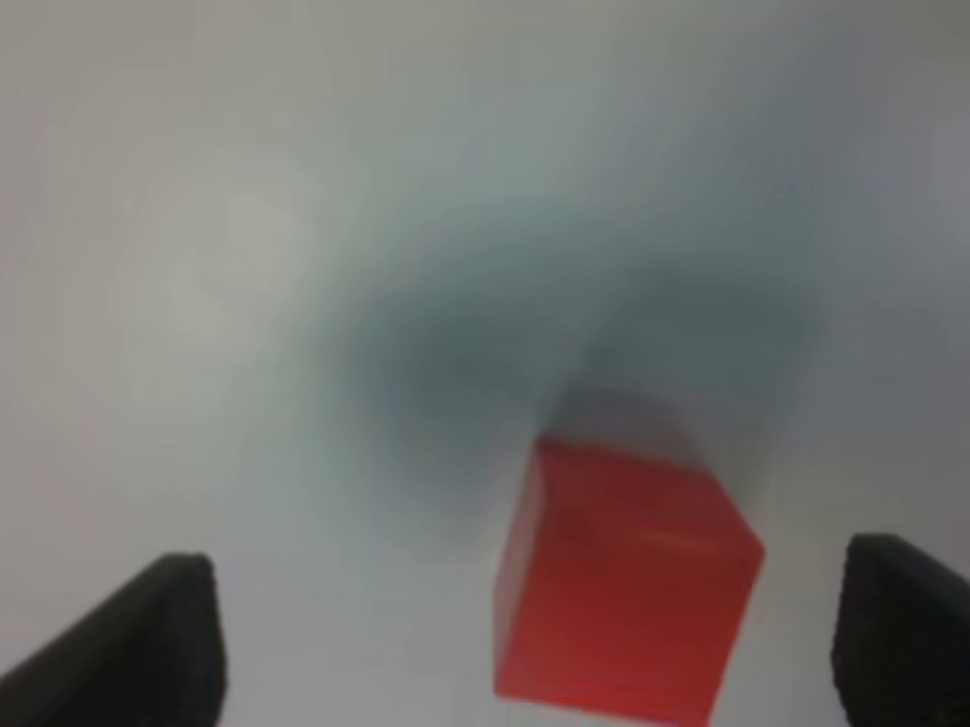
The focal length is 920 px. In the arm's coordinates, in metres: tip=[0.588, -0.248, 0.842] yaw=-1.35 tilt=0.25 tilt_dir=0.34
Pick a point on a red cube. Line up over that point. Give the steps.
Red cube: at (631, 599)
Spot straight below the gripper: (498, 452)
Gap right in the picture ≈ 0.023 m
Gap up in the picture ≈ -0.016 m
Picture right, in the arm's axes = (cos(yaw), sin(yaw)) = (cos(-1.35), sin(-1.35)) = (0.219, -0.976)
Picture up, in the arm's axes = (-sin(yaw), cos(yaw)) = (0.976, 0.219)
Move = gap right × picture right + gap up × picture up = 0.023 × (0.219, -0.976) + (-0.016) × (0.976, 0.219) = (-0.011, -0.026) m
New position = tip + move = (0.588, -0.248) + (-0.011, -0.026) = (0.577, -0.274) m
Length of the move = √((-0.011)² + (-0.026)²) = 0.028 m
Lined up before moving (within 0.02 m)? 0.028 ≥ 0.02, so no
